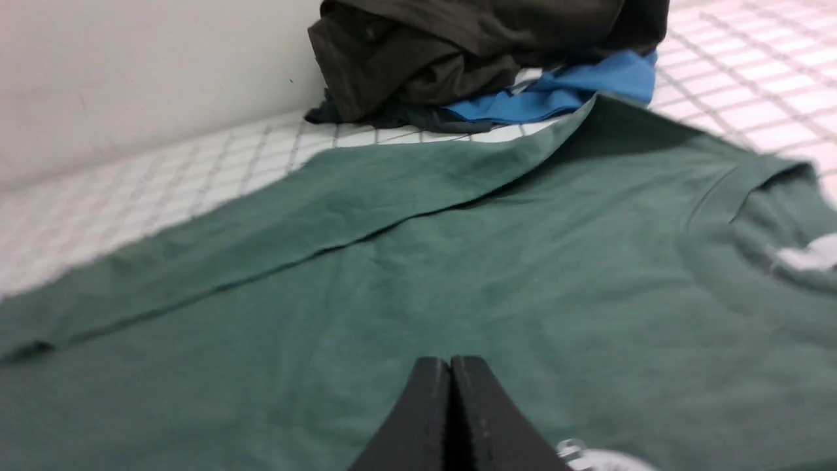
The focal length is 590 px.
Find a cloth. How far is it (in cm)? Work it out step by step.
Pixel: (620, 76)
Edges: (445, 106), (655, 75)
Size in pixels = sqrt((655 - 445)**2 + (106 - 75)**2) = 212 px
Actual size ~ 19.6 cm
Depth = focal length * actual size / size in pixels = 590 * 19.6 / 212 = 54.5 cm
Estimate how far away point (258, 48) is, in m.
0.732
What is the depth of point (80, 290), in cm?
50.4
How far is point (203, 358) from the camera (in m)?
0.406
